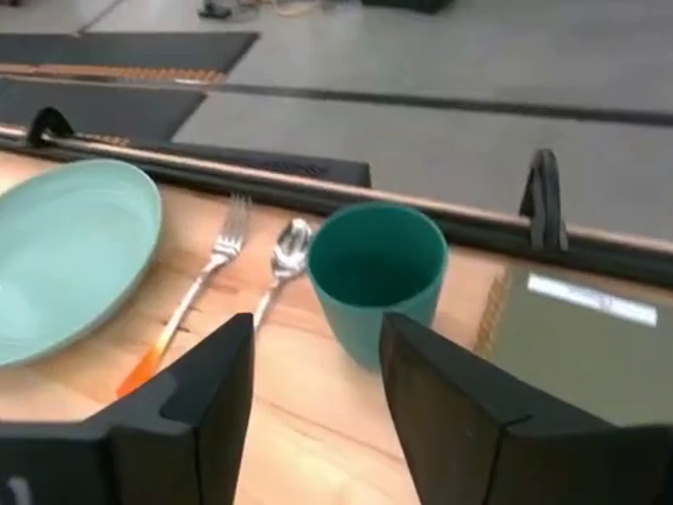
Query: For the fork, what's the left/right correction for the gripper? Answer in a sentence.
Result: The arm's lateral step to align the jaws with the fork is 5.6 centimeters left.
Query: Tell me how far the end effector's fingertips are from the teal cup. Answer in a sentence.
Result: The separation between the fingertips and the teal cup measures 19.7 centimeters.
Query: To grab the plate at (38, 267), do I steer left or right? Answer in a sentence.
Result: Compared with the jaws, the plate is off to the left.
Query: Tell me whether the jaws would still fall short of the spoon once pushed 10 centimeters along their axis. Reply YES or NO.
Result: YES.
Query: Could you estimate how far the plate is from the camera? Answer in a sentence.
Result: Relative to the camera, the plate sits at a depth of 46.9 centimeters.
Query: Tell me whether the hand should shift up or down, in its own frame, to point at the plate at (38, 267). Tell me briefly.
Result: Go down.
